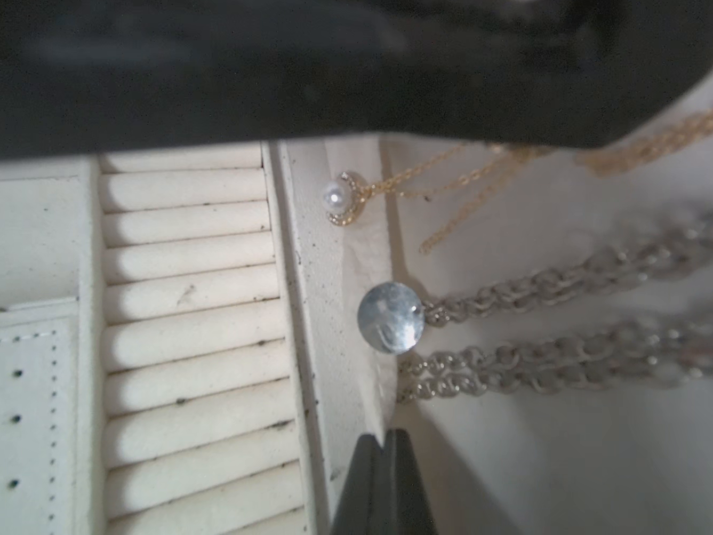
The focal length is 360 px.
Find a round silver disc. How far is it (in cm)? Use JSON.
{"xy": [389, 306], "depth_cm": 9.4}
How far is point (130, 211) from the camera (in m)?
0.156
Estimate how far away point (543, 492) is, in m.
0.073
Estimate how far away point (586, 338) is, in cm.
6.7
